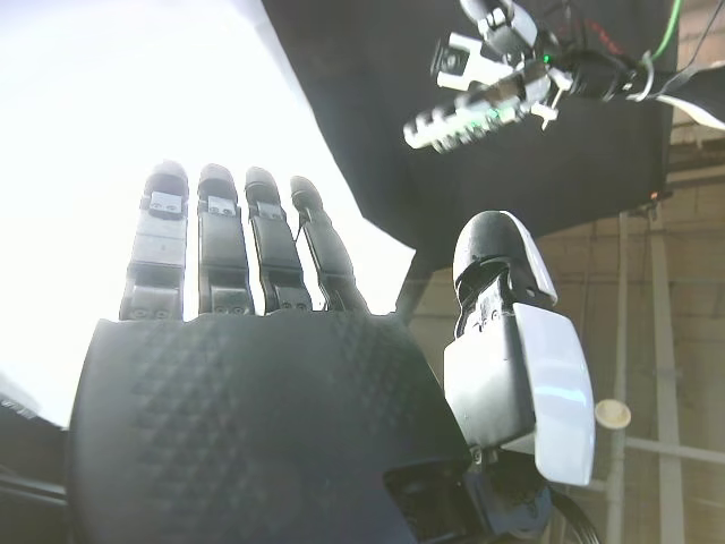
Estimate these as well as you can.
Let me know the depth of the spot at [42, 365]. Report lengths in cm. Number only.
35.8
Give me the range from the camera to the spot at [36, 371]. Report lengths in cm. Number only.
35.5
